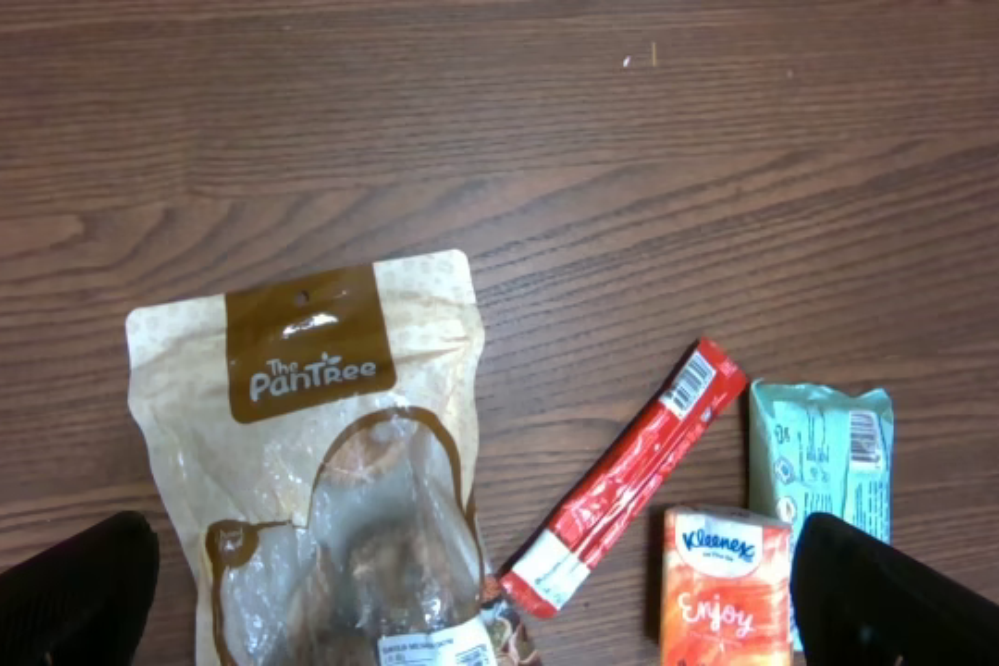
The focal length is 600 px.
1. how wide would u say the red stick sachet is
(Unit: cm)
3.0 centimetres
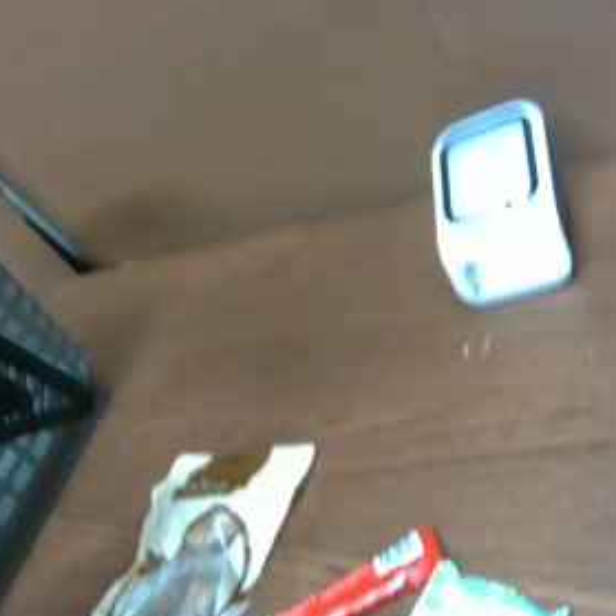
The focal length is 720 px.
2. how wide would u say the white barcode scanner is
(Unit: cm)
8.8 centimetres
